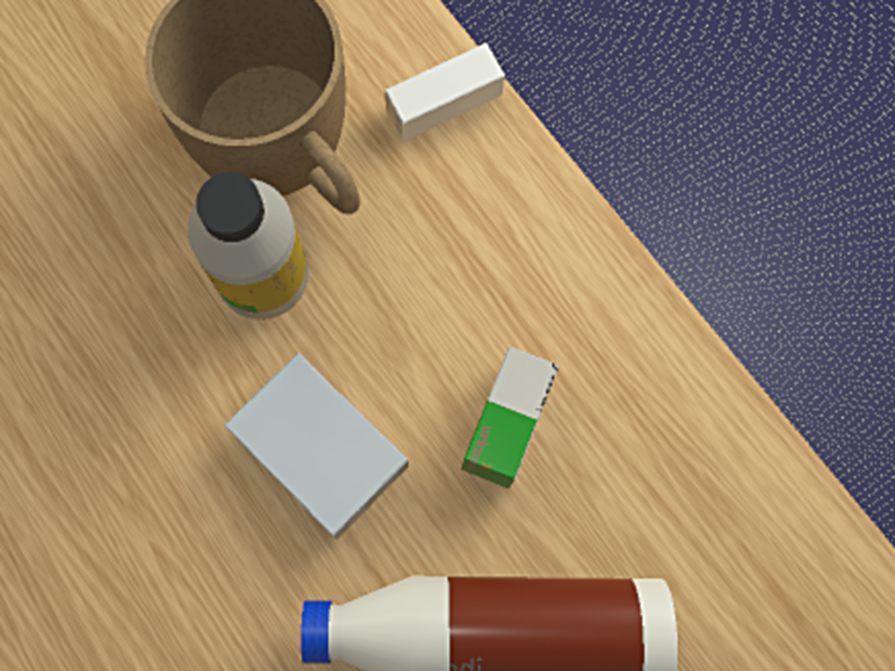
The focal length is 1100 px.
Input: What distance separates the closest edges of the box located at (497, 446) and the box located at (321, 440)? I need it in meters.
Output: Approximately 0.027 m
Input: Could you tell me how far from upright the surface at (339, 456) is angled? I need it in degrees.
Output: Approximately 90°
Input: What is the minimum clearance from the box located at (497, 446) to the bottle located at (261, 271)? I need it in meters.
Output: Approximately 0.116 m
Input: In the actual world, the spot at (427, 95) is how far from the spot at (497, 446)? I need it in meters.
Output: Approximately 0.200 m
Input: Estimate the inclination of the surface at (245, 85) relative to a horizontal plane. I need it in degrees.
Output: Approximately 1°
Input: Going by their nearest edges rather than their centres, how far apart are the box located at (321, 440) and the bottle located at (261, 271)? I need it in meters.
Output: Approximately 0.031 m
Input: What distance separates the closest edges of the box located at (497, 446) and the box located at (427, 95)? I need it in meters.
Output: Approximately 0.140 m
